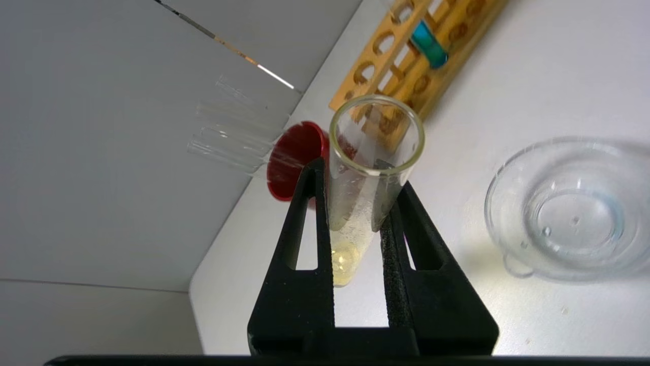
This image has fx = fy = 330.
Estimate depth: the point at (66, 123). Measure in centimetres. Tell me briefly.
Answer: The point at (66, 123) has a depth from the camera of 37.5 cm.
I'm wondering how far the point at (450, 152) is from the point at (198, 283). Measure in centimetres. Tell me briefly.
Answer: A string stretched from the point at (198, 283) to the point at (450, 152) would measure 46.6 cm.
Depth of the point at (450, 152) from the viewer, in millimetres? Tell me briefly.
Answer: Measured from the camera, the point at (450, 152) is 304 mm away.
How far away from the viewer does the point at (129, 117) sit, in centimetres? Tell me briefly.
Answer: From the viewpoint of this photo, the point at (129, 117) is 40.4 cm away.
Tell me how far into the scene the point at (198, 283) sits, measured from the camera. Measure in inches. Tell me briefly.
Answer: The camera is separated from the point at (198, 283) by 22.1 in.
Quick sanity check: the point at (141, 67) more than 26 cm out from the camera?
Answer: yep
